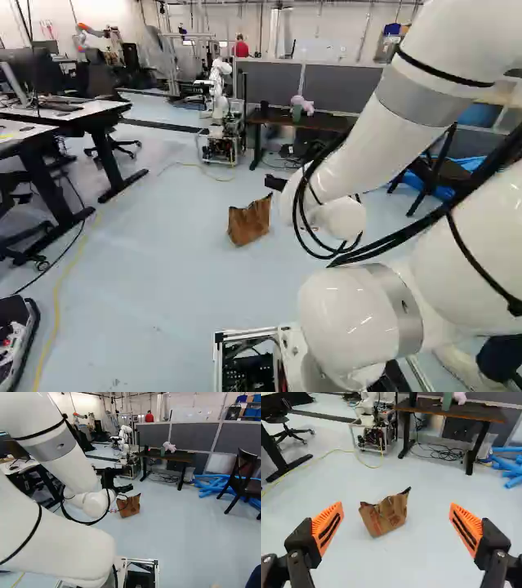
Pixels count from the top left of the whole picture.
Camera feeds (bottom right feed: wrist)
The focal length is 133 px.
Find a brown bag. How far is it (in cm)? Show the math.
Pixel: (384, 513)
Endpoints: (363, 521), (406, 507)
Size in pixels = √((406 - 363)² + (521 - 507)²) = 45 px
True size ≈ 32.2 cm
Distance from the camera = focal length × true size / size in pixels = 133 × 32.2 / 45 = 95.2 cm
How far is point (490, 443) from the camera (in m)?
1.547
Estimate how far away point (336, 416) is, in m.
3.099
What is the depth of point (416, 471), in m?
1.559
